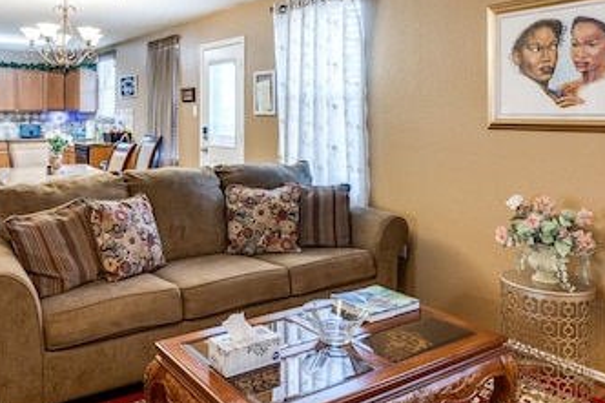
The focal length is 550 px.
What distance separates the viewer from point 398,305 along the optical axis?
2.59 meters

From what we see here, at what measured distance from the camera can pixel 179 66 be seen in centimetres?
620

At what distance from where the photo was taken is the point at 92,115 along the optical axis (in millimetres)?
9215

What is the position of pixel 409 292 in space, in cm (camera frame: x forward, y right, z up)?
(396, 70, -60)

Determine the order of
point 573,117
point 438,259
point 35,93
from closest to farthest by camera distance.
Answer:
point 573,117 → point 438,259 → point 35,93

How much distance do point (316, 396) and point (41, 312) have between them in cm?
129

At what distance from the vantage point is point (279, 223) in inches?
137

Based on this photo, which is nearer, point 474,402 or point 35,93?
point 474,402

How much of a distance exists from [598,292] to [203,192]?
87.0 inches

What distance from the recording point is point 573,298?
280 centimetres

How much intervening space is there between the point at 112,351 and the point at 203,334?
58 cm

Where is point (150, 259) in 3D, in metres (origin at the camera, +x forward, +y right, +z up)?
(2.99, -0.84, -0.31)

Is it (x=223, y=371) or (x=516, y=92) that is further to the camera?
(x=516, y=92)

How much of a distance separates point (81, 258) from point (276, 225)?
122 cm

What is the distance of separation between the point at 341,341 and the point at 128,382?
1.09m

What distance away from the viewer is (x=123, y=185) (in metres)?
3.23

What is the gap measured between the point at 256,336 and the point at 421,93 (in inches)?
87.8

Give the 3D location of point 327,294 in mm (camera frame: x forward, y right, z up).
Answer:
(3333, 124, -524)

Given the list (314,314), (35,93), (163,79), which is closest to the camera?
(314,314)

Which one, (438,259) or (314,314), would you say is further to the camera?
(438,259)

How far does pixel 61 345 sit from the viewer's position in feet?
7.86

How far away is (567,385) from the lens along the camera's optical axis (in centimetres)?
297

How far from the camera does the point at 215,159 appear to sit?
5854 millimetres
